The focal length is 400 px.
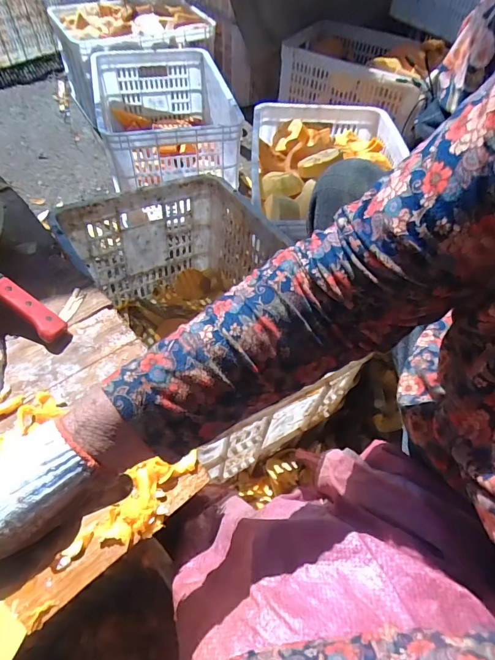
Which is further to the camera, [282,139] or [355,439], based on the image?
[282,139]

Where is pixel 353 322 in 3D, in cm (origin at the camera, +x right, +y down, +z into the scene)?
(7.6, -0.5, 28.2)

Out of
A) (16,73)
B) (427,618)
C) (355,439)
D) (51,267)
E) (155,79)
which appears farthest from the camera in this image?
(16,73)

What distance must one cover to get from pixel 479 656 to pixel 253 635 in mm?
142

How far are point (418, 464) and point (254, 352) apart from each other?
0.740 feet

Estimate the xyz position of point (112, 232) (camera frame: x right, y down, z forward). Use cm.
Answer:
(-25.9, -18.7, 75.8)

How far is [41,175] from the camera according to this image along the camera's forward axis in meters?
1.18

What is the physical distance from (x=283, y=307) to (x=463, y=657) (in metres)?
0.22

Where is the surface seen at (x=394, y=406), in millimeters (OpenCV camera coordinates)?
(311, 163, 835)

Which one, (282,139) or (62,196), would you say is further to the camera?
(62,196)

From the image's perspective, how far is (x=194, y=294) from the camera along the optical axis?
37.21 inches

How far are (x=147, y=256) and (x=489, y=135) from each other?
75.0 centimetres

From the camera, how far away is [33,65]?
150.1 centimetres

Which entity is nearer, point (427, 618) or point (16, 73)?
point (427, 618)

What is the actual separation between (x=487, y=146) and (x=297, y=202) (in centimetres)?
63.3

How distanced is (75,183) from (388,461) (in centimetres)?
115.1

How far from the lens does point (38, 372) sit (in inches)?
17.46

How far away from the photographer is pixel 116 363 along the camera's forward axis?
465mm

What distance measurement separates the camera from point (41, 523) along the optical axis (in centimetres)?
22.2

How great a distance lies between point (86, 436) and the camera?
236mm

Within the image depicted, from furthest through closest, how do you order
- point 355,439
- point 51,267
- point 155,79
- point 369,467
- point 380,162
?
point 155,79, point 380,162, point 355,439, point 51,267, point 369,467

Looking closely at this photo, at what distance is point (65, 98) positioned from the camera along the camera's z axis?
137.0 centimetres

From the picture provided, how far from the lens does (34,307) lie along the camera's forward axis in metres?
0.47
